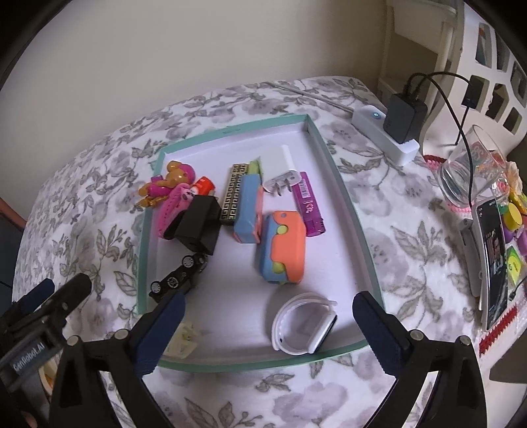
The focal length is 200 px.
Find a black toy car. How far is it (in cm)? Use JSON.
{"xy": [180, 277], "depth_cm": 17.5}
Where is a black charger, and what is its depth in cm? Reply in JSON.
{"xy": [389, 132], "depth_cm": 22.3}
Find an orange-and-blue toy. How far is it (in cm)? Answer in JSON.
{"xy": [283, 247], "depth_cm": 18.4}
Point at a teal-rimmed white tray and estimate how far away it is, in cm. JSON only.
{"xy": [359, 230], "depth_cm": 17.9}
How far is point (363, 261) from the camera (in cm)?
17.7
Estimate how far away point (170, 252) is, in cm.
22.1
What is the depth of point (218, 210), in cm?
21.0
